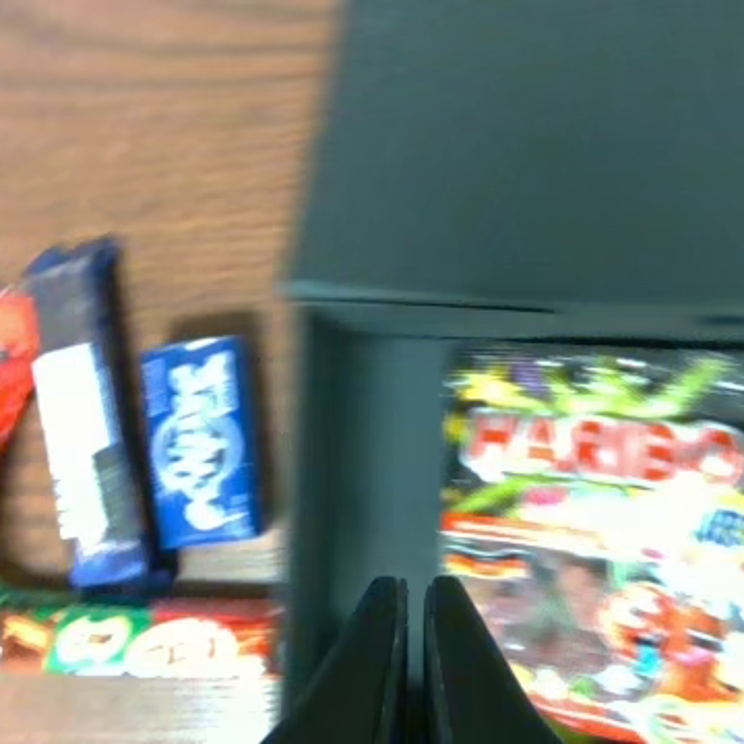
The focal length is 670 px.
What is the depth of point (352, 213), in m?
0.209
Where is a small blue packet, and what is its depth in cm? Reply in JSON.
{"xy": [195, 381], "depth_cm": 25.4}
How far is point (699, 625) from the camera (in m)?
0.239
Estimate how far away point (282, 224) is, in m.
0.277
